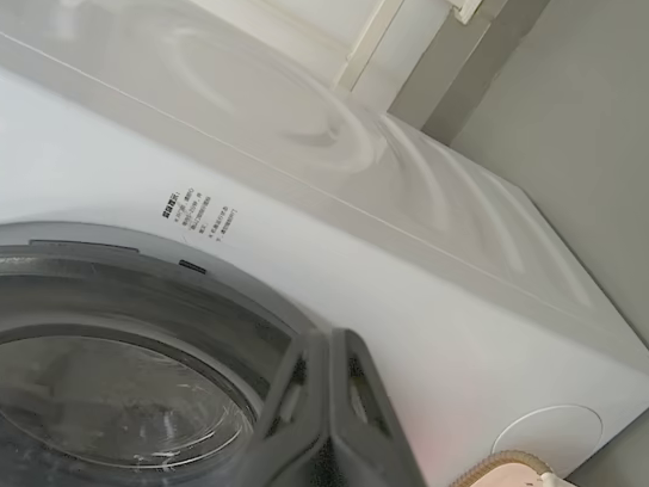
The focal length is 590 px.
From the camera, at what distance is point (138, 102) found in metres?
0.446

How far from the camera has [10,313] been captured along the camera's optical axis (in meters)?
0.411

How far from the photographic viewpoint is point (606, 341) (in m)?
0.556

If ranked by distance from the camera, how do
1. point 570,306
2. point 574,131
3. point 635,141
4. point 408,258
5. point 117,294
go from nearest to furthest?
point 117,294 < point 408,258 < point 570,306 < point 635,141 < point 574,131

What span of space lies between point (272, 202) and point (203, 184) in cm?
5.1

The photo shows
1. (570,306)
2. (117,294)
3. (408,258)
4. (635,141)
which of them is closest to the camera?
(117,294)

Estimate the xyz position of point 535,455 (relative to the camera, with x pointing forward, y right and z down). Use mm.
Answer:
(536, 197, 199)

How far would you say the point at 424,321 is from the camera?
1.564ft

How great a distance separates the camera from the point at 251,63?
0.669 m

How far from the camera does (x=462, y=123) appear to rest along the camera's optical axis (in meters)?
1.326

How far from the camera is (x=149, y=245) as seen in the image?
1.419 feet

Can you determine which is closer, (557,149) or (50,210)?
(50,210)

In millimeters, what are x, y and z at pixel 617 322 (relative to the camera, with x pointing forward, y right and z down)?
(631, 315, 86)

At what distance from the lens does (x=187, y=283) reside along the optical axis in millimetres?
417

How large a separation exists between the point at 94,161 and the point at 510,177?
0.835m

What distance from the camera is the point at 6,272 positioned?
390mm

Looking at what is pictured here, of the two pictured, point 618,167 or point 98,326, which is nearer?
point 98,326

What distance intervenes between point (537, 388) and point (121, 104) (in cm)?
41.6

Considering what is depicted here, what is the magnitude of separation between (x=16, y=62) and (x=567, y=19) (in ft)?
3.412

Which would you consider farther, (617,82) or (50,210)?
(617,82)

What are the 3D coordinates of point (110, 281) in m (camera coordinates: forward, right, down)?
(0.401, -0.150, 0.026)

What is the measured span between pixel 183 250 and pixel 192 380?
0.436 feet

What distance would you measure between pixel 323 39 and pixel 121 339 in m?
0.921
